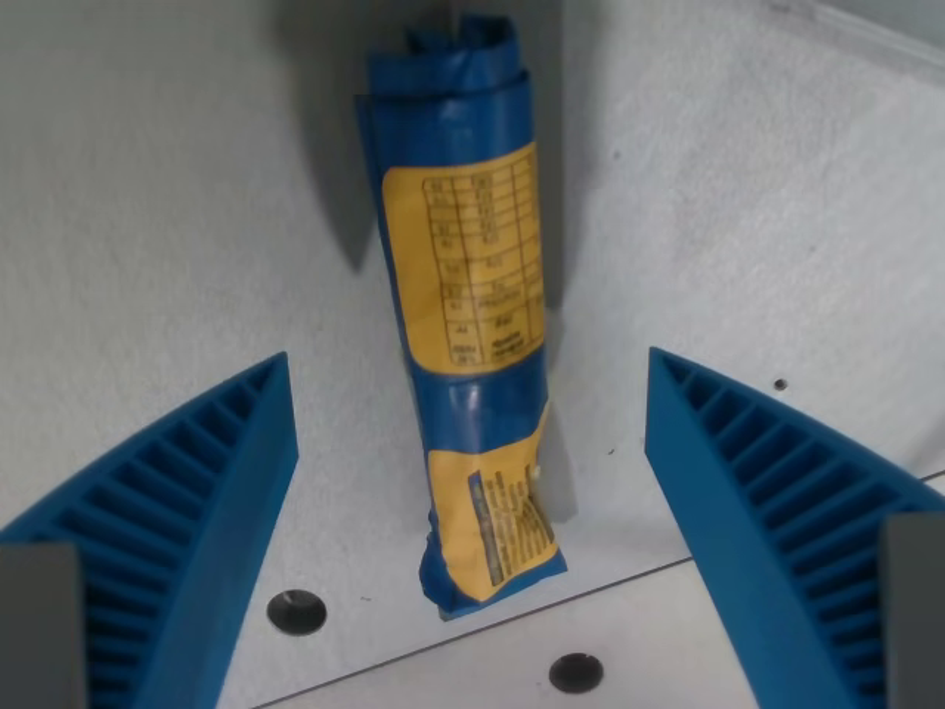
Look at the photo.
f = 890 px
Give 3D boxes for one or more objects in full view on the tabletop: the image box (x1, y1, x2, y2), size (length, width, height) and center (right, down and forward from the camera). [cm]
1. blue rolled plastic package: [357, 16, 566, 616]; [14.4, 3.6, 3.4]; [-0.1, -0.4, 21.9] cm

